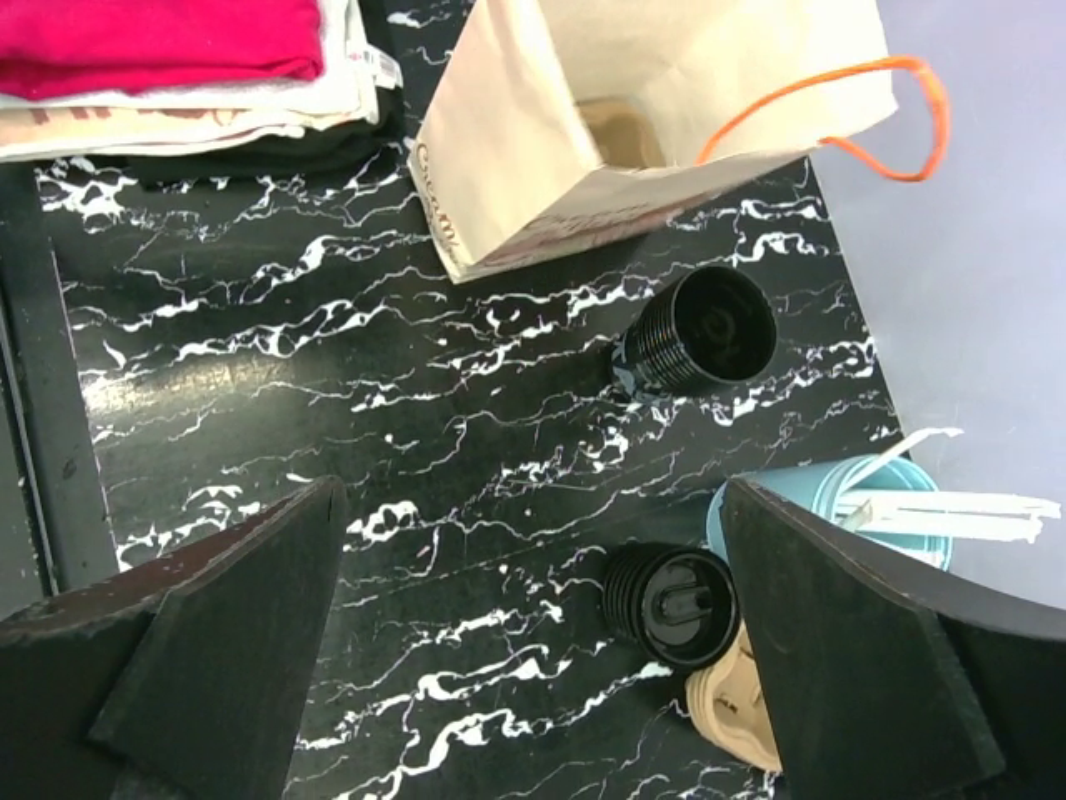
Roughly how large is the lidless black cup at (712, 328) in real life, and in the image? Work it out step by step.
Actual span ≈ 13.1 cm
Edges: (611, 360), (769, 310)
Span in pixels = √((769 - 611)² + (360 - 310)²) = 166 px
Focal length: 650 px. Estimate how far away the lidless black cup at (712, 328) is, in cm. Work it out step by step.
Distance = focal length × actual span / span in pixels = 650 × 13.1 / 166 = 51.3 cm
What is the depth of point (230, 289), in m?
0.492
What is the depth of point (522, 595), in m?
0.519
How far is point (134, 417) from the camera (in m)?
0.457
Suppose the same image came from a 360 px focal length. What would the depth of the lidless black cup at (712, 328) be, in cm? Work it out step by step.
Distance = focal length × actual span / span in pixels = 360 × 13.1 / 166 = 28.4 cm
